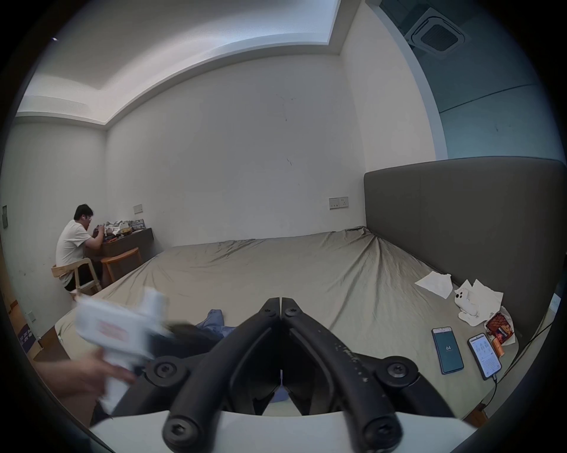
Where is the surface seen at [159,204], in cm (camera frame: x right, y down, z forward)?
(-133.2, -24.1, 146.7)

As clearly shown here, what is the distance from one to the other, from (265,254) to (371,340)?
857 mm

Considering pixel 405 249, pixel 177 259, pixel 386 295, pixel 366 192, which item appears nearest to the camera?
pixel 386 295

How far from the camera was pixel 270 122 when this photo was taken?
1282mm

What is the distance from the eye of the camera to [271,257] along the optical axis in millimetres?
1058

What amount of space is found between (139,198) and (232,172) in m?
1.24

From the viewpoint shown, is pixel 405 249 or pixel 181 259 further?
pixel 181 259

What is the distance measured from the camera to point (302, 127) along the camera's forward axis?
1.28 meters

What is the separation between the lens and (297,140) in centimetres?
131.3

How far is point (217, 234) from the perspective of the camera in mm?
1513

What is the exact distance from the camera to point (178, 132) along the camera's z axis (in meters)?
1.30

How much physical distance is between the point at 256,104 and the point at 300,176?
0.79 metres

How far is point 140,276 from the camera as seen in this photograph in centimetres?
85.6

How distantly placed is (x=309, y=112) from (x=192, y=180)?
4.093ft

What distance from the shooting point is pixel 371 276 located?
26.52 inches

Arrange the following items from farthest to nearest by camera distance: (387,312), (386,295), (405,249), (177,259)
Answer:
(177,259) > (405,249) > (386,295) > (387,312)

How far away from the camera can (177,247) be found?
1.50 metres

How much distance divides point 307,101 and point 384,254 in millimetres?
1389

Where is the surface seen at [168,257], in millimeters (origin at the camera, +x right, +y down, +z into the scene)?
(-1006, 263, 1232)

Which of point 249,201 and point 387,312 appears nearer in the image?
point 387,312

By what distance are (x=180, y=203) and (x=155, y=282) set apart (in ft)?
3.02

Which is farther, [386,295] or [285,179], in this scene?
[285,179]

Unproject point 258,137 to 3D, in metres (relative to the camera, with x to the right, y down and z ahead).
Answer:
(-0.216, -0.781, 1.314)
